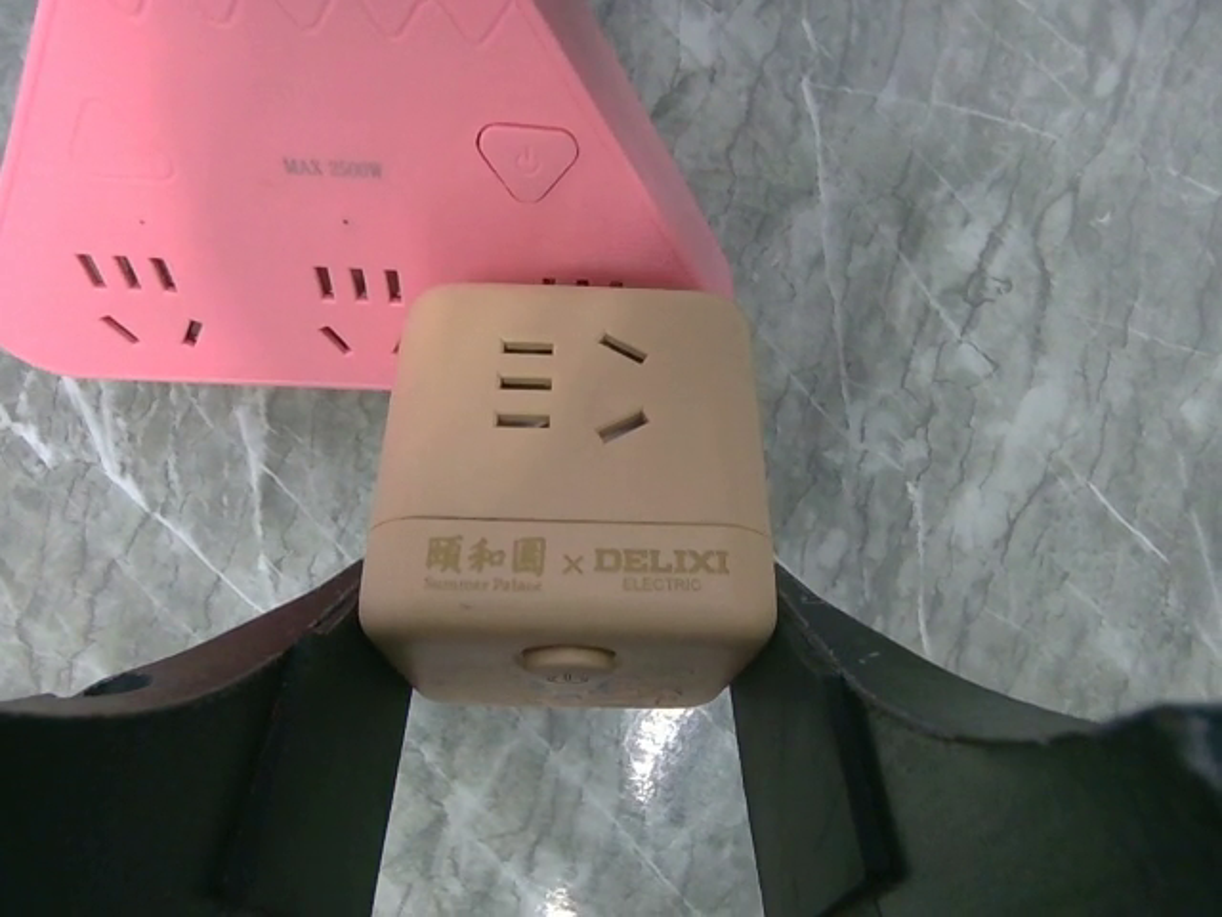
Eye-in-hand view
Which is it in the photo: is the beige cube adapter up or down from the pink triangular socket block near x=239, y=182?

down

Is the small button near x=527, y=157 wider than 1 inch in width? Reply YES or NO.

NO

To land on the beige cube adapter, should the small button move up or down on screen?

down

